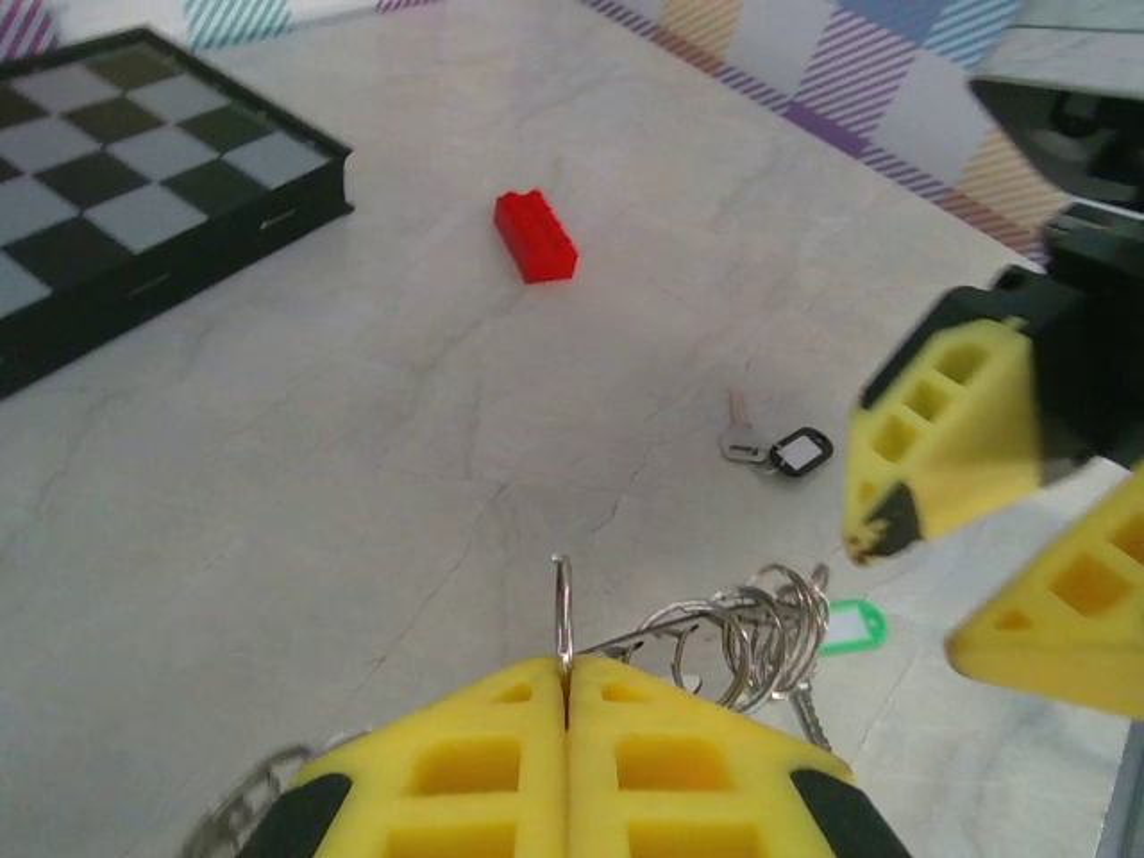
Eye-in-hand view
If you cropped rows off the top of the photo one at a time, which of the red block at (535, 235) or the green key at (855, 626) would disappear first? The red block.
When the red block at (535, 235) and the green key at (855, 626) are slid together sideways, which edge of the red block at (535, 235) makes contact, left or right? Right.
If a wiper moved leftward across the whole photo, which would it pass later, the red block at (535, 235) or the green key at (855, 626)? The red block.
